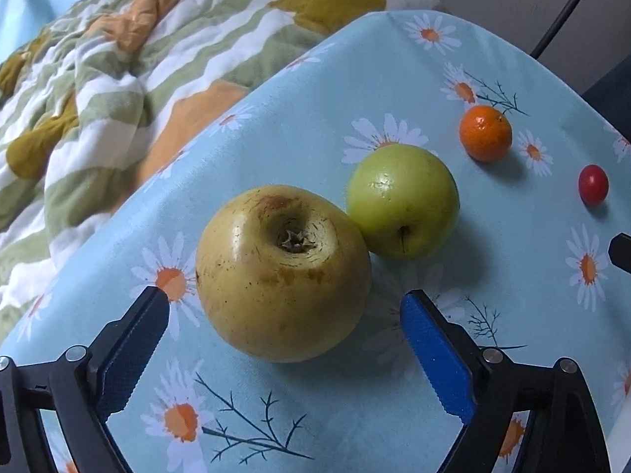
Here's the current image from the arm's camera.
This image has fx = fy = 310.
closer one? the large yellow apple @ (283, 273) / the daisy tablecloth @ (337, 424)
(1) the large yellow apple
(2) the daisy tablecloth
1
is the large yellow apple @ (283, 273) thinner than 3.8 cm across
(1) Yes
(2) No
2
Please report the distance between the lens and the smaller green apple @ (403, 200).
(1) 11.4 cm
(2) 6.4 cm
1
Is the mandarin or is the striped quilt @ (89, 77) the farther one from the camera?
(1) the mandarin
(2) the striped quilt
2
